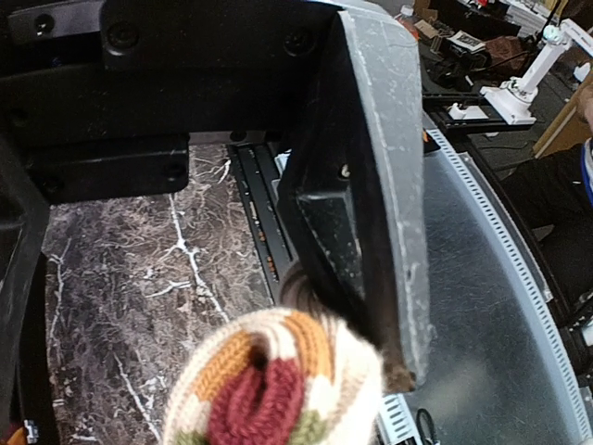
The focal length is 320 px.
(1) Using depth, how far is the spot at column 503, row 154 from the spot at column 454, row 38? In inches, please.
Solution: Approximately 56.7 in.
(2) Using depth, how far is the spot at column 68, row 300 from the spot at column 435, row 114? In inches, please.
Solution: Approximately 34.7 in.
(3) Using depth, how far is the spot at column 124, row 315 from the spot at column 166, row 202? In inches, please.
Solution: Approximately 8.0 in.
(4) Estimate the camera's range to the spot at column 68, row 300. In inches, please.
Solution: Approximately 15.9 in.
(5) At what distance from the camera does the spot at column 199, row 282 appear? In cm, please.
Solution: Approximately 44.9 cm.
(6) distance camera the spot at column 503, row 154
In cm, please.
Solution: Approximately 186.7 cm.
